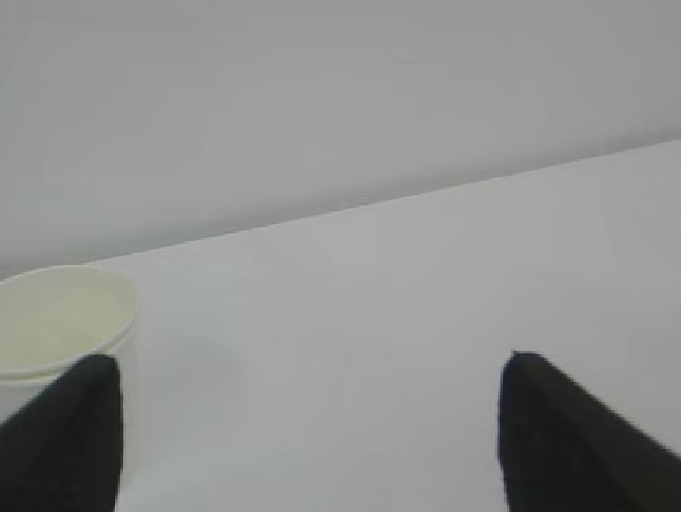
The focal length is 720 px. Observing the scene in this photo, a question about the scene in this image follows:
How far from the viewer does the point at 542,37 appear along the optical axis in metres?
0.568

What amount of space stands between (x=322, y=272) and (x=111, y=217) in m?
0.154

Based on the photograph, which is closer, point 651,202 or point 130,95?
point 130,95

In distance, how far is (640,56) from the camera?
0.623 metres

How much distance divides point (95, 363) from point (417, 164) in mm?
493

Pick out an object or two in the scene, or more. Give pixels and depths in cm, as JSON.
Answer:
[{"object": "cup", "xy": [46, 328], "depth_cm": 30.4}]

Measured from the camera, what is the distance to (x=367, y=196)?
0.583 metres

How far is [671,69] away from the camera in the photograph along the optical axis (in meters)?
0.647

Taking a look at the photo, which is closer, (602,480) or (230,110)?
(602,480)

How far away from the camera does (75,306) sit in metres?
0.310

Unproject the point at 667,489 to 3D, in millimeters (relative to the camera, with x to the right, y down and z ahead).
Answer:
(35, 25, 81)

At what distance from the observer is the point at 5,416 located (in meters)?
0.269

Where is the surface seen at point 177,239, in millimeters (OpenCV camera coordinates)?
(-121, -12, 529)

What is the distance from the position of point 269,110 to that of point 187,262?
12.1 cm

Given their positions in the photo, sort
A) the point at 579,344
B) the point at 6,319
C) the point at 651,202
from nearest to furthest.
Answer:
the point at 6,319
the point at 579,344
the point at 651,202

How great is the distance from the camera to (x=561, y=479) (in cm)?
9.8

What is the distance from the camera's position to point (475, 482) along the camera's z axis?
0.334m

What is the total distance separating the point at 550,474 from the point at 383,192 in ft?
1.619
